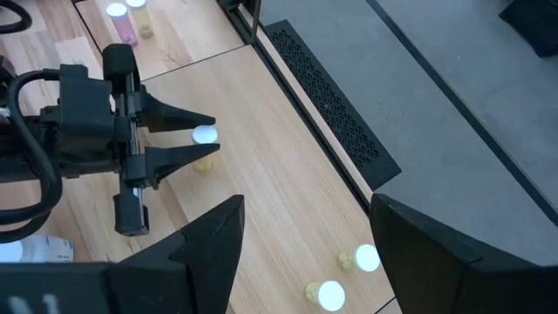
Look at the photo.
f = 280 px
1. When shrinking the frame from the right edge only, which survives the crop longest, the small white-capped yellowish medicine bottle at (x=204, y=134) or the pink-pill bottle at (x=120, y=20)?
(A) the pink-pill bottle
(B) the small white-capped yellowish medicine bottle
A
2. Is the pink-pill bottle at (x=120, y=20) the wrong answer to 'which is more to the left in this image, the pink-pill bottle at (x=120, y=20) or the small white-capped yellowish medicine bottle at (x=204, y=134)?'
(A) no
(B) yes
A
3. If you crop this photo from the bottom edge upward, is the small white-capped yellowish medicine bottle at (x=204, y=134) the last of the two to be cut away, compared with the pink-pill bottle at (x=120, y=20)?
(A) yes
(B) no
B
